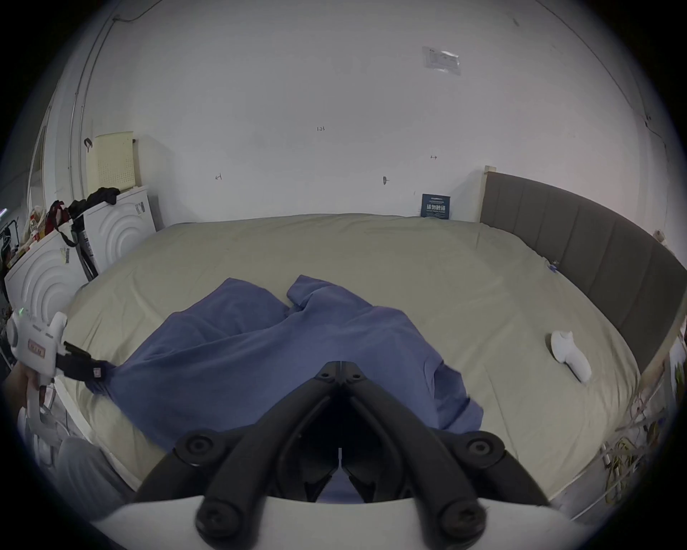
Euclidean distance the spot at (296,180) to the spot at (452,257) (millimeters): 865
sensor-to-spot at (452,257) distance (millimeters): 559
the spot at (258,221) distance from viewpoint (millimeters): 938
